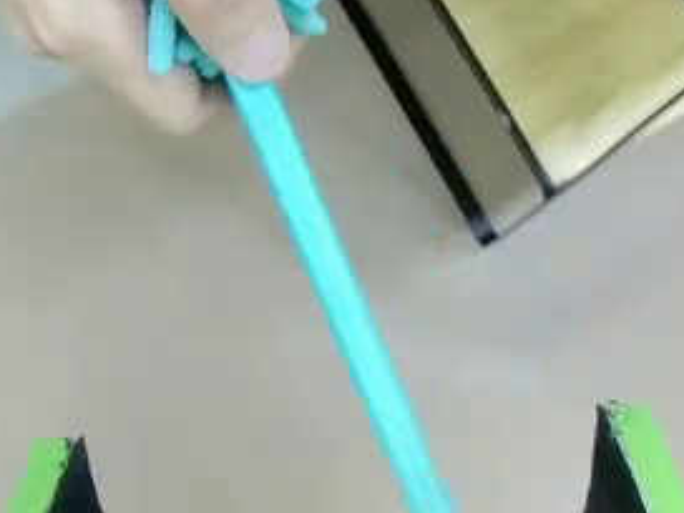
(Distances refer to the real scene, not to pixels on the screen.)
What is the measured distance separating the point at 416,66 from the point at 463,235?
0.346 feet

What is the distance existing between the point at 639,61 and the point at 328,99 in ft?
0.693

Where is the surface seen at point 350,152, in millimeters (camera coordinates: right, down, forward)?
(5, -61, 531)

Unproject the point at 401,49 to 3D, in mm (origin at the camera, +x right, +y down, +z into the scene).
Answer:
(36, -124, 540)

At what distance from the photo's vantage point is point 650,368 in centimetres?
51.9

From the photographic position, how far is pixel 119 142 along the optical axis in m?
0.528

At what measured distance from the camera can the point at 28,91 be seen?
1453mm

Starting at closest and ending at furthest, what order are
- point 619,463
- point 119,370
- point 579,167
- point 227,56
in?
point 619,463
point 227,56
point 579,167
point 119,370

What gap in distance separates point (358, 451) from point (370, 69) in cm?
22.4

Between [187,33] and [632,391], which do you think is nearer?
[187,33]

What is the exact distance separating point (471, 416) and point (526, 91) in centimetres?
21.2

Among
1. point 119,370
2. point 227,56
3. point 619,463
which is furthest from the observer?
point 119,370

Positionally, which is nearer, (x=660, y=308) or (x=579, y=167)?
(x=579, y=167)

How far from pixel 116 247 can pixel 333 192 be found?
13.0 centimetres

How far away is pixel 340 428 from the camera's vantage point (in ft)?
1.674

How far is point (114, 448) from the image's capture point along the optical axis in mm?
505

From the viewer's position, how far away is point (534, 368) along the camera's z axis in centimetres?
51.8

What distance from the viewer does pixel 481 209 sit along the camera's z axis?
527 millimetres

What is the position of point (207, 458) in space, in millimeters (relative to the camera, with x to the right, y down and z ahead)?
(-75, 115, 506)

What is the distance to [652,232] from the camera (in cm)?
52.9

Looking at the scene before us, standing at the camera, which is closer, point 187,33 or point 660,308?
point 187,33

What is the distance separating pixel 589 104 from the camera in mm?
372

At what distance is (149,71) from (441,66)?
13.73 inches
